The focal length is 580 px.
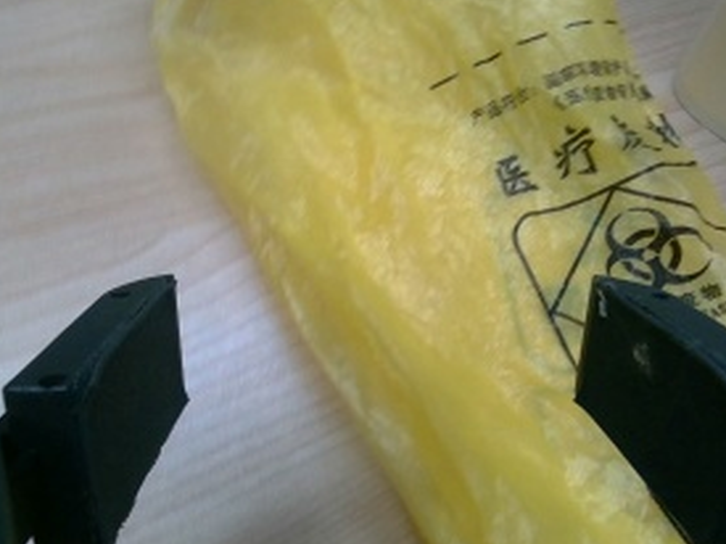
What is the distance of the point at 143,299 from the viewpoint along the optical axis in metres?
0.086

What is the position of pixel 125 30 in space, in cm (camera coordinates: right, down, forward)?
(-9.3, -9.4, 21.9)

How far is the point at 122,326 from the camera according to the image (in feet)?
0.254

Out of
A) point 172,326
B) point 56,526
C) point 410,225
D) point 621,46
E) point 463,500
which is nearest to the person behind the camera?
point 56,526

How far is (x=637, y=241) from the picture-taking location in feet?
0.582

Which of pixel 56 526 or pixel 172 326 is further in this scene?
pixel 172 326

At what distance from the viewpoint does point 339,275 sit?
0.143m

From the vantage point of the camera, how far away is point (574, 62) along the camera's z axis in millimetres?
187

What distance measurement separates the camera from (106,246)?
0.549ft

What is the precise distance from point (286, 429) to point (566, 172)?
0.118 meters

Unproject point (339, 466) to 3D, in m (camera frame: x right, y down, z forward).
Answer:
(-0.006, 0.049, 0.142)

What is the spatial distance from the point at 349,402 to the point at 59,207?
4.38 inches

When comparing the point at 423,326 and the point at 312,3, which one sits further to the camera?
the point at 312,3

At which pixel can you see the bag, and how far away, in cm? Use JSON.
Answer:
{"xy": [399, 202], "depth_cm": 17.9}

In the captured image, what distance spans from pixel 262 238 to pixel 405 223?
4.4 centimetres

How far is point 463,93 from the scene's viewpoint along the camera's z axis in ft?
0.647

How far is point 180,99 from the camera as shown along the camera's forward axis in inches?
7.43
